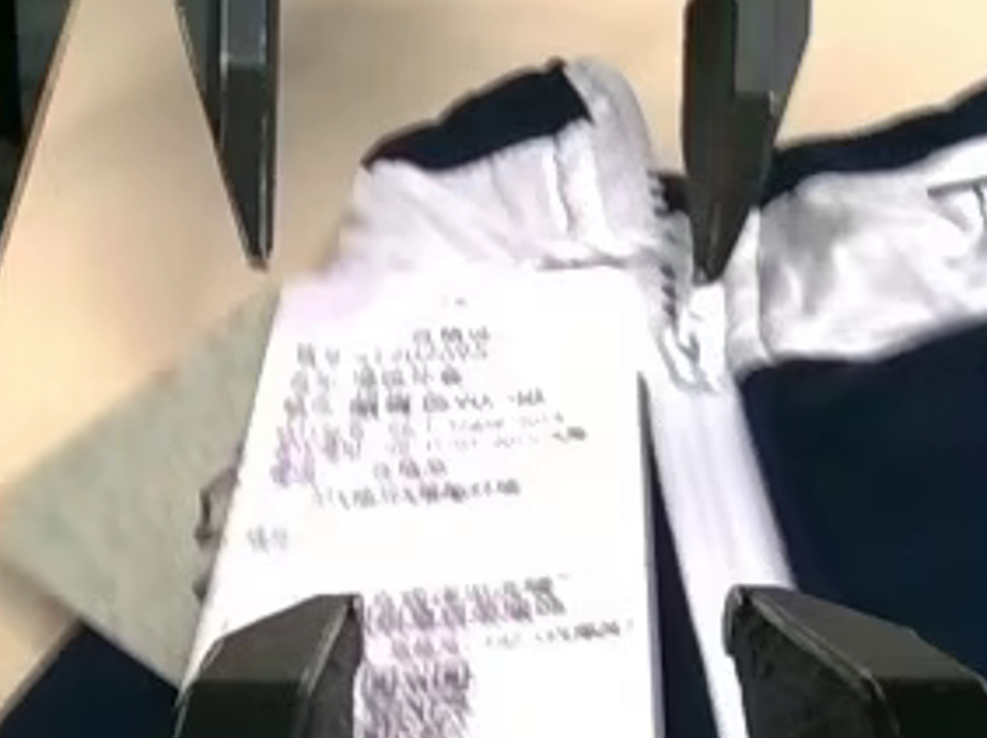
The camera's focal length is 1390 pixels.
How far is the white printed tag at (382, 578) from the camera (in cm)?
18.8
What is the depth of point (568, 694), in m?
0.17
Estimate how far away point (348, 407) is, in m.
0.21
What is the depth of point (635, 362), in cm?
21.9
